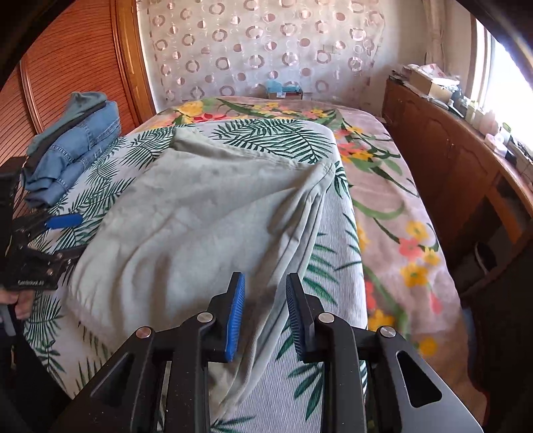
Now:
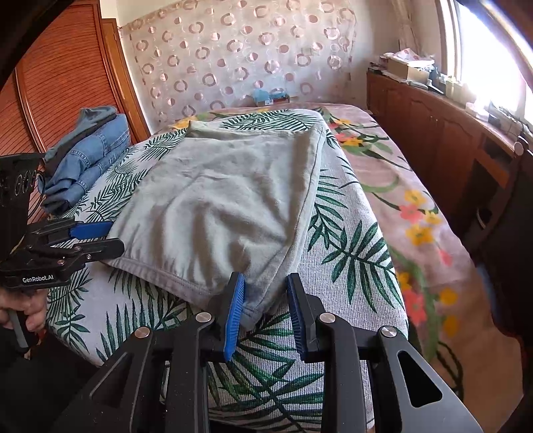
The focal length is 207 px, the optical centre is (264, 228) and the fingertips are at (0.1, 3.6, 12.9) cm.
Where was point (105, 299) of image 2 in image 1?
[75, 345]
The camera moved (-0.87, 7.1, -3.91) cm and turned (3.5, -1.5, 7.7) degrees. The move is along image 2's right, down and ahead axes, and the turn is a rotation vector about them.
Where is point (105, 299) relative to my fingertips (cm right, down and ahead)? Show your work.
In image 1: (75, 345)
Lens distortion: too large to triangulate
Depth by eye ≈ 13.9 cm
Right of the camera ≈ -14.6 cm
Down from the camera ≈ 6.5 cm
From the fingertips = (right, down, depth) - fingertips = (-14.6, 6.5, 13.9) - (0.1, 3.6, 12.9) = (-14.7, 2.9, 1.0) cm
Is that point where the fingertips would close? no
